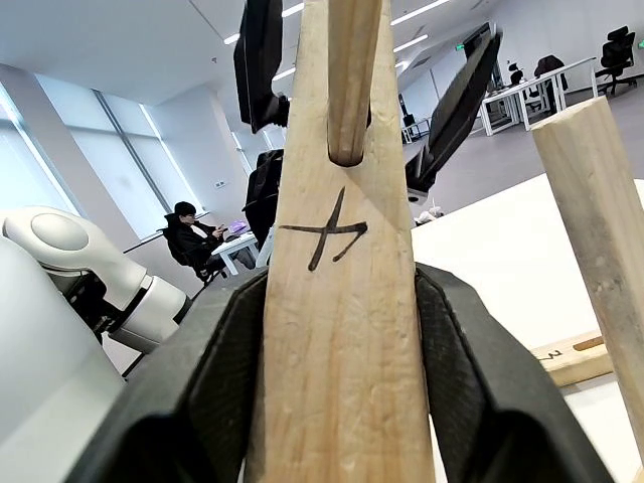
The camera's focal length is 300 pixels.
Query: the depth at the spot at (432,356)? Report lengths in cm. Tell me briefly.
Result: The spot at (432,356) sits 7.2 cm from the camera.
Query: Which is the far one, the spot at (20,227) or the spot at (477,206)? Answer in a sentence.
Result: Comparing the spot at (20,227) with the spot at (477,206), the object at greater depth is the spot at (477,206).
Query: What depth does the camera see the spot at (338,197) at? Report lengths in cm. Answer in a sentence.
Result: The distance between the lens and the spot at (338,197) is 9.1 cm.
